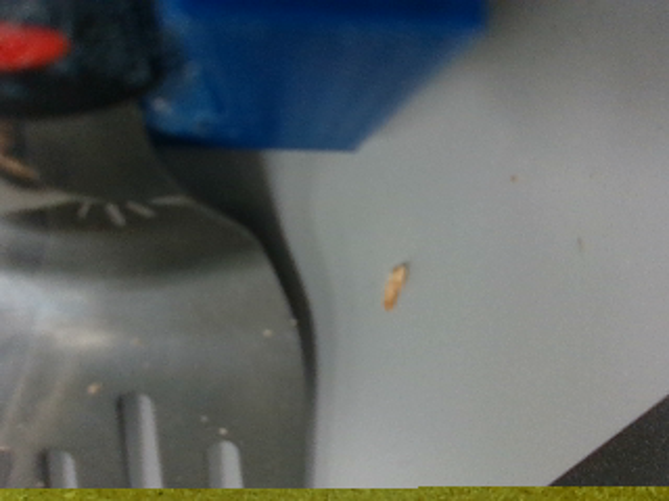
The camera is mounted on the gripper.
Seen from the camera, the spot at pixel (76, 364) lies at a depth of 7.8cm.
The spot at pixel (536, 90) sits 7.6cm from the camera.
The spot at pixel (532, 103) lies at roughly 7.6cm from the camera.
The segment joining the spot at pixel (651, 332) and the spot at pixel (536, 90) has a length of 3.9cm.
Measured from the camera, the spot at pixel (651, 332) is 9.0cm away.
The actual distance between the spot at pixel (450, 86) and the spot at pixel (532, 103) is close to 1.0cm.
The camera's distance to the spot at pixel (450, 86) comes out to 7.4cm.
